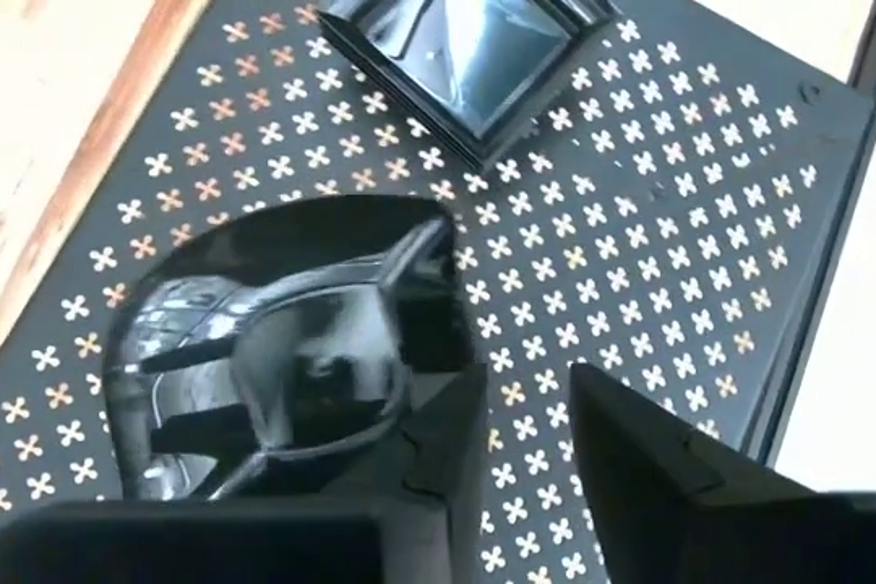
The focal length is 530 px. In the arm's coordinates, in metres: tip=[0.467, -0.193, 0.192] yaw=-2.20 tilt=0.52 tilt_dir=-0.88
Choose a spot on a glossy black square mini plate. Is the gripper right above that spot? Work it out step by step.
Glossy black square mini plate: at (469, 59)
Spot straight below the gripper: (494, 376)
Offset right in the image ~ -0.012 m
Offset up in the image ~ 0.089 m
Image right, in the arm's axes = (cos(yaw), sin(yaw)) = (cos(-2.20), sin(-2.20)) = (-0.589, -0.808)
Image up, in the arm's axes = (-sin(yaw), cos(yaw)) = (0.808, -0.589)
Move = offset right * image right + offset up * image up = -0.012 * (-0.589, -0.808) + 0.089 * (0.808, -0.589) = (0.079, -0.043) m
New position = tip + move = (0.467, -0.193) + (0.079, -0.043) = (0.546, -0.236) m
Length of the move = sqrt(0.079**2 + (-0.043)**2) = 0.090 m
Lined up (within 0.02 m)? 0.090 >= 0.02, so no
